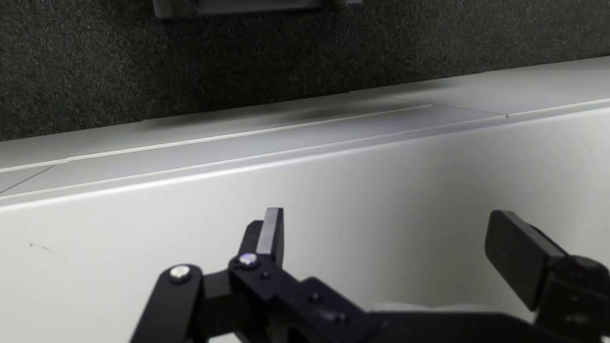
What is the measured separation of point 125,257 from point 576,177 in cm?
50.7

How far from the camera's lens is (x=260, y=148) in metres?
0.442

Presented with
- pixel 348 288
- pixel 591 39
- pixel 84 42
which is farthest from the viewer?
pixel 591 39

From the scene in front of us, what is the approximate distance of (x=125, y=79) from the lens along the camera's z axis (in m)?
1.178

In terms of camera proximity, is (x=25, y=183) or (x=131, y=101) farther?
(x=131, y=101)

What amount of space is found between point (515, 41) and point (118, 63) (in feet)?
4.576

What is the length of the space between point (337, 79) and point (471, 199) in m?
0.947

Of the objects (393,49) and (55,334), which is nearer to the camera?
(55,334)

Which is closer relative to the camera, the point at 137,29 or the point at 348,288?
the point at 348,288

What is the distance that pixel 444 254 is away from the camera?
430 mm

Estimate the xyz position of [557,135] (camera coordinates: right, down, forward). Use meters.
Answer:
(0.286, -0.041, 0.421)

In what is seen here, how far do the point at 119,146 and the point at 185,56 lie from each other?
65.5 centimetres

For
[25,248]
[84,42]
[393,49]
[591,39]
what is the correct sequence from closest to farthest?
[25,248]
[84,42]
[393,49]
[591,39]

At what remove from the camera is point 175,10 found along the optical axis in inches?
41.56

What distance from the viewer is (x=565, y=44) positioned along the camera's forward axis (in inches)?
56.75

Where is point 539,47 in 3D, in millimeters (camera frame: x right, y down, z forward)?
(900, -475, 1425)

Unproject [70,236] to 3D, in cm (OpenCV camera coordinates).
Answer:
(-22.0, 6.2, 35.3)

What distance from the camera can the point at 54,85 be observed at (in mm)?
1150

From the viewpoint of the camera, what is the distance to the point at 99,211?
35.3 centimetres

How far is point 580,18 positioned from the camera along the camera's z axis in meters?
1.426

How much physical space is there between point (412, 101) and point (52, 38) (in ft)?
3.485

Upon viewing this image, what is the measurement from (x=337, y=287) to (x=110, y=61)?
1.082m

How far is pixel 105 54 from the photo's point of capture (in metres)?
1.152
